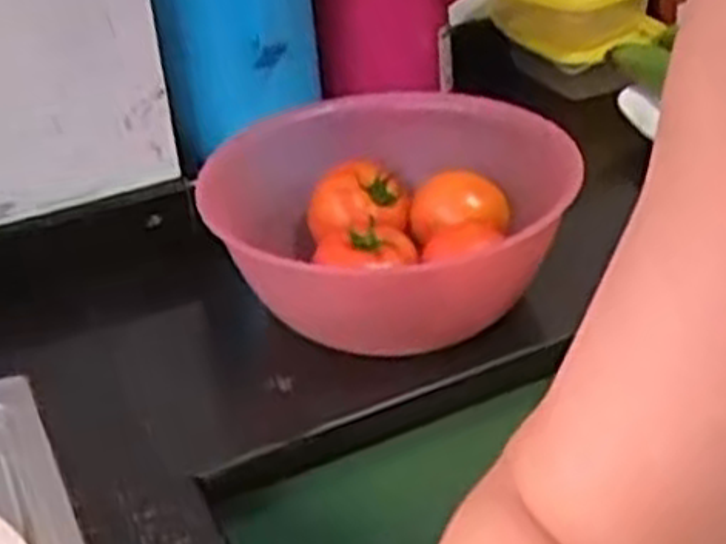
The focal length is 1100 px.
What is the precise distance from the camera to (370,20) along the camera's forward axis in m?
0.939

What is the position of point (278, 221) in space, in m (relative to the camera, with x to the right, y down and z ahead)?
(-0.064, -0.039, 0.835)

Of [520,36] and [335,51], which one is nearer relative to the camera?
[335,51]

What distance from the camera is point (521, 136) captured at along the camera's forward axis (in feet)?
2.594

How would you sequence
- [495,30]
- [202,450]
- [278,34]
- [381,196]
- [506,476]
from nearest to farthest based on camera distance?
1. [506,476]
2. [202,450]
3. [381,196]
4. [278,34]
5. [495,30]

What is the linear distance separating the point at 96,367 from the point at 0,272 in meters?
0.102

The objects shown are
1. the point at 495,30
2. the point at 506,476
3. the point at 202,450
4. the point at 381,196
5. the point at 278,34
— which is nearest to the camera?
the point at 506,476

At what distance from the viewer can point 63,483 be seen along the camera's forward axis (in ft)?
2.053

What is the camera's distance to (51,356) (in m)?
0.785

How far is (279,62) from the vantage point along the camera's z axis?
84.2 cm

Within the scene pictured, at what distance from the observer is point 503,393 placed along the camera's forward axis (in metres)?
0.720

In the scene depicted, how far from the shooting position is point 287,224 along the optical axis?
2.767 feet

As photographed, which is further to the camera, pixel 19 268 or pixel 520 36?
pixel 520 36

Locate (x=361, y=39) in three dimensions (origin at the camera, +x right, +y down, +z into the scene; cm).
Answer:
(-0.1, -20.2, 94.7)

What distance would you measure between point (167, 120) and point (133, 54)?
7.4cm

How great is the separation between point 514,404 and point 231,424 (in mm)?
189

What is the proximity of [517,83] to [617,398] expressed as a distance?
2.558ft

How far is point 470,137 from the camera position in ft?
2.610

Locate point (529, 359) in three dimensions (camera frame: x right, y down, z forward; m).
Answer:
(0.108, 0.057, 0.712)

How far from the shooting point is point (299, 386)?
0.704 meters

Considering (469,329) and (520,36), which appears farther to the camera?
(520,36)

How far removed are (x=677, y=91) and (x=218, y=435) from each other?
0.458 meters
